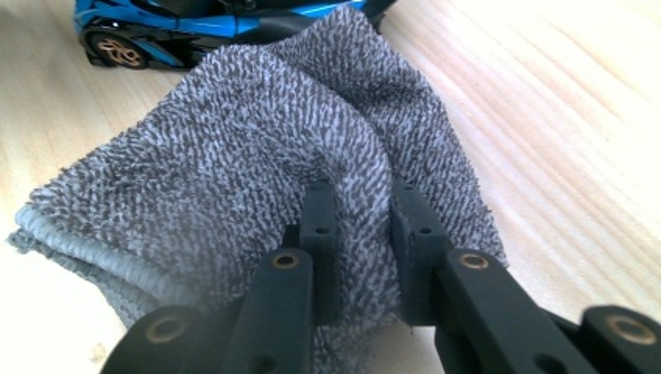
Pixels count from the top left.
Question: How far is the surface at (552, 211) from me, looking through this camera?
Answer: 11.8 cm or so.

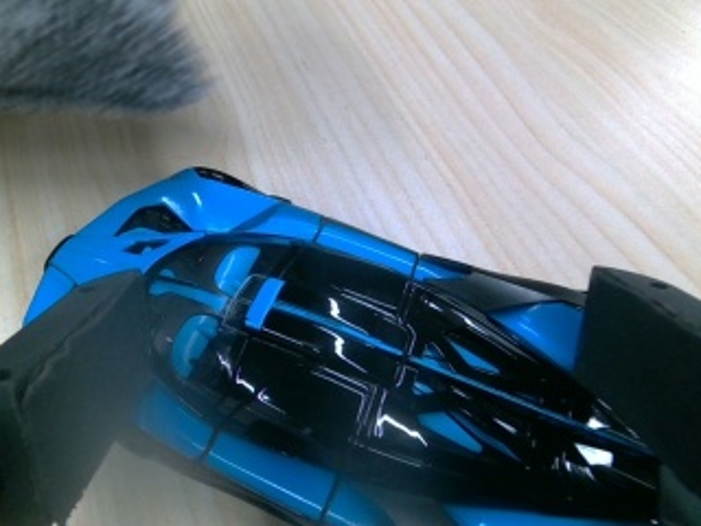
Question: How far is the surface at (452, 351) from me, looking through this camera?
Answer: 9.1 cm or so.

